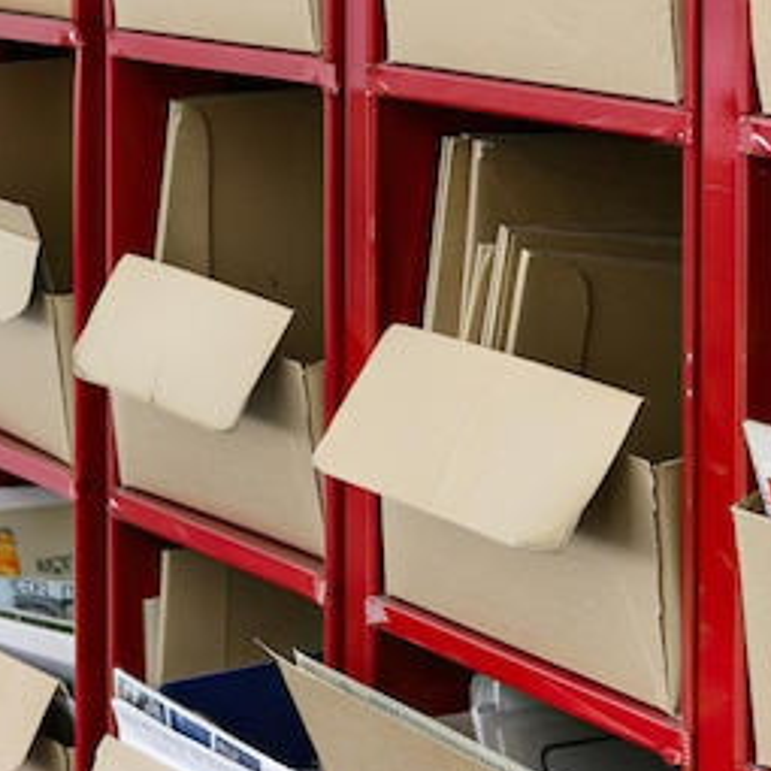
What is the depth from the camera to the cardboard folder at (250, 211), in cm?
229.3
